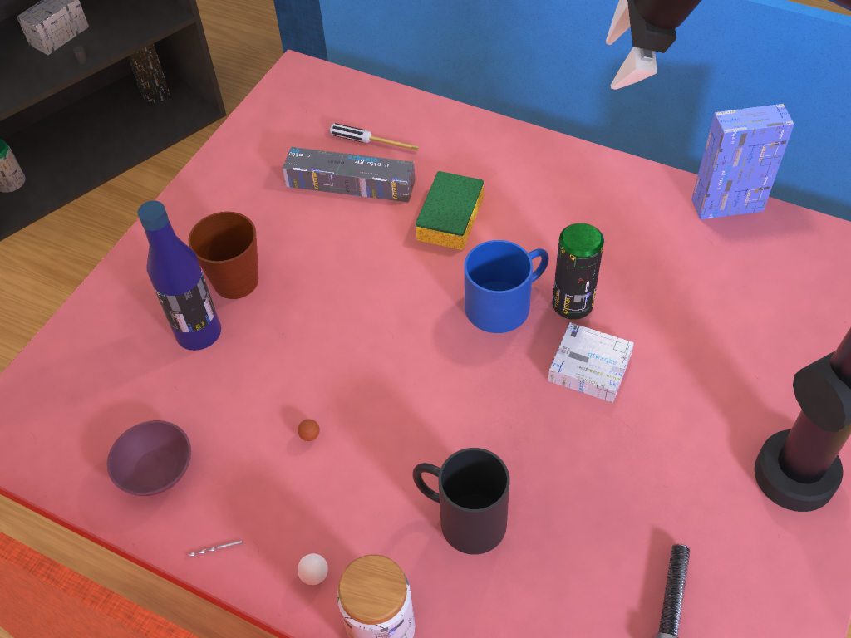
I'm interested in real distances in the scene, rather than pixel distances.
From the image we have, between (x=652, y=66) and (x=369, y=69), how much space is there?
803 mm

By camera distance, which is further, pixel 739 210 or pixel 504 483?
pixel 739 210

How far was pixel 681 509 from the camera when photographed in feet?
3.59

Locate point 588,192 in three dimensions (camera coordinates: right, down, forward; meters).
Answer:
(0.232, -0.180, 1.384)

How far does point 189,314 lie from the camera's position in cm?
118.8

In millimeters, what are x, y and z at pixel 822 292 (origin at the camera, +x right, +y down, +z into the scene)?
(515, -35, 1265)

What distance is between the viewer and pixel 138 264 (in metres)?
1.34

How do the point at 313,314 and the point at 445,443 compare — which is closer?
the point at 445,443

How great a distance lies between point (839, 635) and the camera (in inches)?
39.56

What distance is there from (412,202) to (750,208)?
1.532 feet

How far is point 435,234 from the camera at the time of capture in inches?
51.91

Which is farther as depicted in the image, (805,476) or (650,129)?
(650,129)

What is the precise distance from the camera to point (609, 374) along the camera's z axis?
117.0cm

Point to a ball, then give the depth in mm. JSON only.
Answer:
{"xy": [312, 569], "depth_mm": 1035}

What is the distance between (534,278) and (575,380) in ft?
0.53

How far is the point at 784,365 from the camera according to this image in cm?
120.0

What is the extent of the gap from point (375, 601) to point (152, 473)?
36.1cm

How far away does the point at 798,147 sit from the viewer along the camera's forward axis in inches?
56.42
